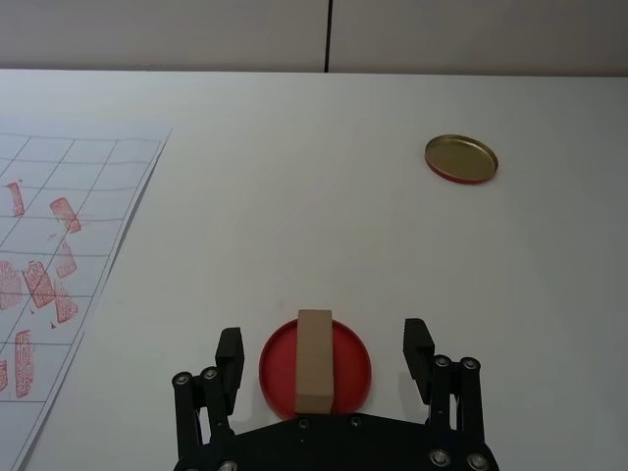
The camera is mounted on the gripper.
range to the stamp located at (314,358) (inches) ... 7.7
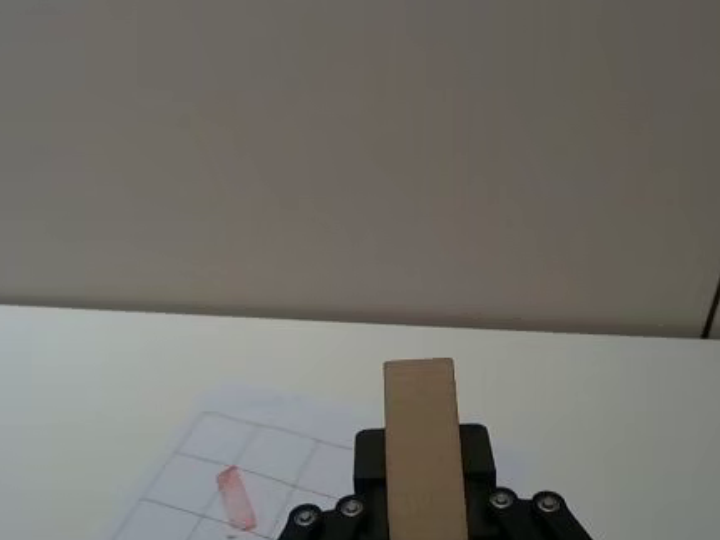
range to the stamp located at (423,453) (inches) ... 6.2
